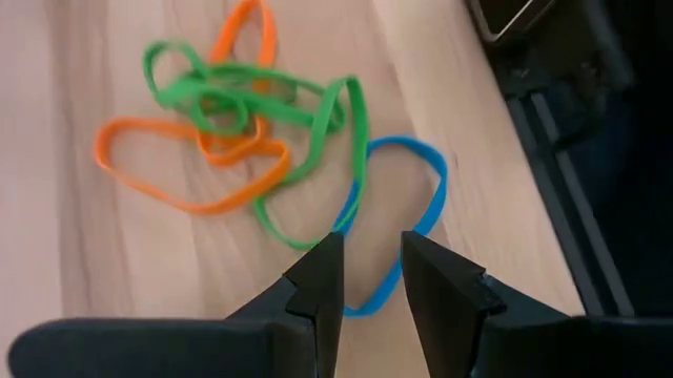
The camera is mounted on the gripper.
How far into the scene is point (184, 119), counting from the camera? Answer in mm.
135 millimetres.
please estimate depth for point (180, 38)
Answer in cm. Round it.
14 centimetres from the camera.
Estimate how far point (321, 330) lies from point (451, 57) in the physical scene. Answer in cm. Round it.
The distance is about 14 centimetres.
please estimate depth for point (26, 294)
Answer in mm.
That's 115 millimetres.
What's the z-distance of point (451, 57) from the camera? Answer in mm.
Around 154 millimetres.
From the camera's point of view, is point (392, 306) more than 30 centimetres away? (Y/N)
N
